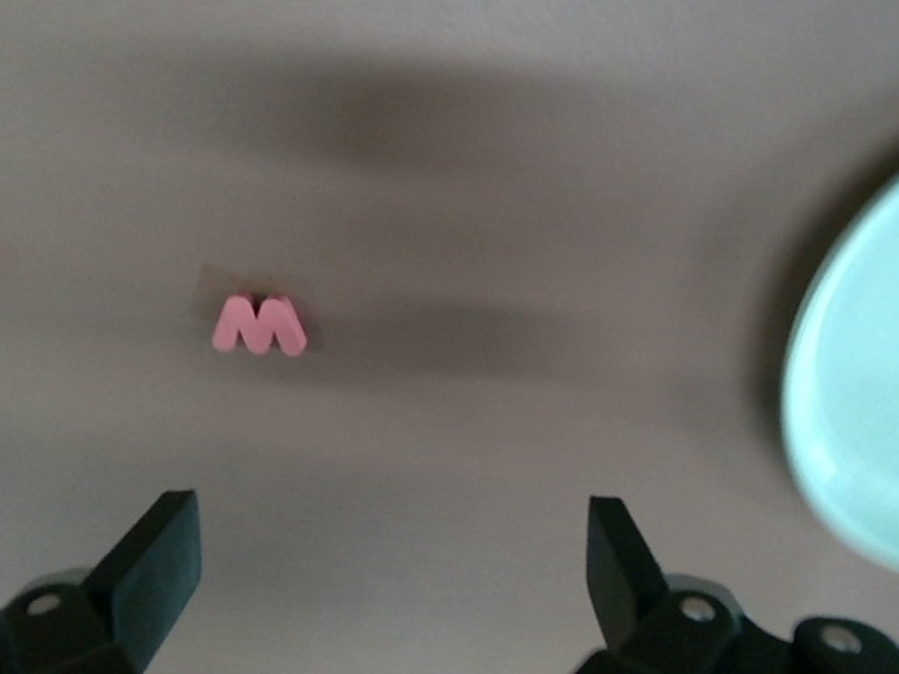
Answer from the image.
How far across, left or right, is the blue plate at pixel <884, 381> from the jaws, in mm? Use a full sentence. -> For the fingers to line up with the blue plate at pixel <884, 381>, the hand should shift 186 mm to the right.
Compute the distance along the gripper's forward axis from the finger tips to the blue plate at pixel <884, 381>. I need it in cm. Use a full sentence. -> The along-axis distance from the fingertips to the blue plate at pixel <884, 381> works out to 9.4 cm.
